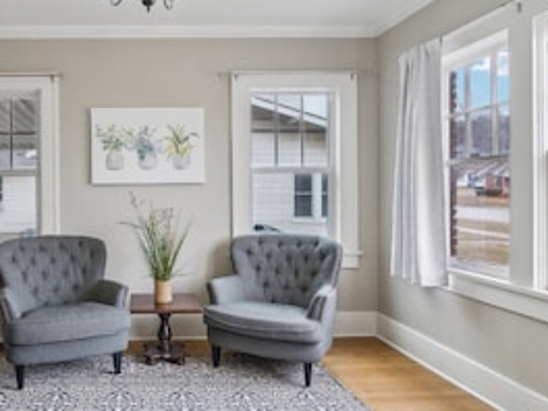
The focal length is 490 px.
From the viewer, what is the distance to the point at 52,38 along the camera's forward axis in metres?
3.64

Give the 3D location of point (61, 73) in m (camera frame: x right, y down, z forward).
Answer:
(-1.76, -1.09, 3.63)

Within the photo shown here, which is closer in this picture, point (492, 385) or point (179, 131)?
point (492, 385)

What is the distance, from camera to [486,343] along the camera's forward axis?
10.9 ft

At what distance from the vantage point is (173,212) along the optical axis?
399cm

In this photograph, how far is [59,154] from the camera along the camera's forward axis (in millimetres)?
3658

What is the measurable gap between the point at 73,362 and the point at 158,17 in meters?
2.69

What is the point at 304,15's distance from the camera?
3.98 metres

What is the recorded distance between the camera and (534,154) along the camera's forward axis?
119 inches

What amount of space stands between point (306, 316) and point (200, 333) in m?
1.16

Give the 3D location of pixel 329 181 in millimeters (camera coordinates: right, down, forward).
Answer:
(380, -216, 4399)

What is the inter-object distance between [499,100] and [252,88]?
1.73 metres

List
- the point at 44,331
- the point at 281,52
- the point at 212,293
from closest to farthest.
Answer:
1. the point at 44,331
2. the point at 212,293
3. the point at 281,52

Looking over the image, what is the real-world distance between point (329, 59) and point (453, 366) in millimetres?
2486

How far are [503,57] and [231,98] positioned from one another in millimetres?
1844

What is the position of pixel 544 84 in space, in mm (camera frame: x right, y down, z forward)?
(1321, -648, 2973)

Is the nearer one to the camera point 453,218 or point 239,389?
point 239,389

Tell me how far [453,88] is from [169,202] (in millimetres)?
2213

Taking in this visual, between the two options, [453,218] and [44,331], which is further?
[453,218]

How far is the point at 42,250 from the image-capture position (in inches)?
132

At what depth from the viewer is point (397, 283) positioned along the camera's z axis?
425 cm

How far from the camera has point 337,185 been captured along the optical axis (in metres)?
4.38

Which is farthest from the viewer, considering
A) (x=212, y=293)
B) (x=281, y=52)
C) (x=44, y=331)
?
(x=281, y=52)
